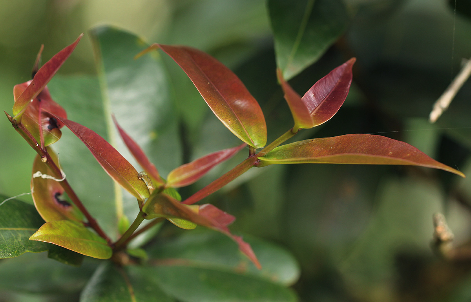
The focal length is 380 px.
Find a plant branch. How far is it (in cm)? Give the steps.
Location: (58, 176)
Edges: (5, 112), (110, 243)
Apparent size = sqrt((110 - 5)^2 + (243 - 112)^2) = 168 px
Physical size ≈ 5.8 cm
Distance from the camera = focal length * physical size / apparent size = 380 * 5.8 / 168 = 13.1 cm
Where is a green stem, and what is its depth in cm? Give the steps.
Location: (223, 180)
Edges: (186, 204), (256, 159)
Apparent size = sqrt((256 - 186)^2 + (204 - 159)^2) = 83 px
Physical size ≈ 2.7 cm
Distance from the camera = focal length * physical size / apparent size = 380 * 2.7 / 83 = 12.4 cm
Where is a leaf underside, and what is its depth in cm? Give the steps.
Location: (73, 238)
Edges: (39, 228), (111, 250)
Apparent size = sqrt((111 - 39)^2 + (250 - 228)^2) = 75 px
Physical size ≈ 2.7 cm
Distance from the camera = focal length * physical size / apparent size = 380 * 2.7 / 75 = 13.7 cm
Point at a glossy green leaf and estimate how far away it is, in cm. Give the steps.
Location: (352, 152)
Edges: (259, 158), (464, 175)
Apparent size = sqrt((464 - 259)^2 + (175 - 158)^2) = 206 px
Physical size ≈ 6.1 cm
Distance from the camera = focal length * physical size / apparent size = 380 * 6.1 / 206 = 11.3 cm
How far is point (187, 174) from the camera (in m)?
0.109
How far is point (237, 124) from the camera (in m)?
0.124
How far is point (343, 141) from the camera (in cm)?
11.7
